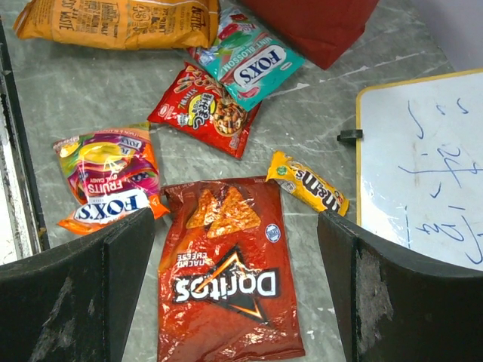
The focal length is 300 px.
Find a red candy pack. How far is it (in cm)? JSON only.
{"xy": [197, 105], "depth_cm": 42.1}
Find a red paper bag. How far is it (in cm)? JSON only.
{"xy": [321, 28], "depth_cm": 42.4}
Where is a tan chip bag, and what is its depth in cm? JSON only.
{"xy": [106, 24], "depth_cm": 43.6}
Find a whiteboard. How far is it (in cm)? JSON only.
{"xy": [419, 150], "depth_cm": 39.5}
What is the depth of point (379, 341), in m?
0.085
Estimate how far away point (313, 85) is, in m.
0.489
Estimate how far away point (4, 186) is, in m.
0.397
